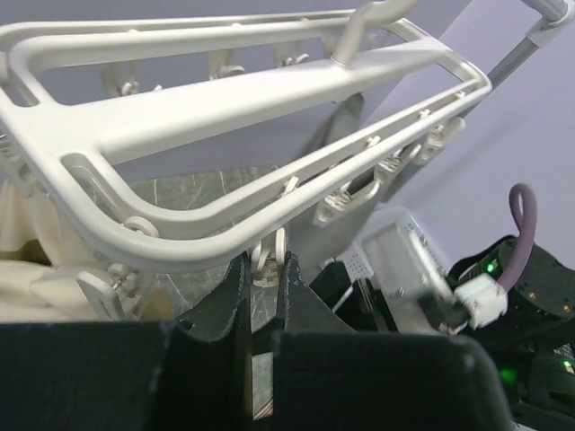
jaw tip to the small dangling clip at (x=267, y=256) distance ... 1.6 centimetres.
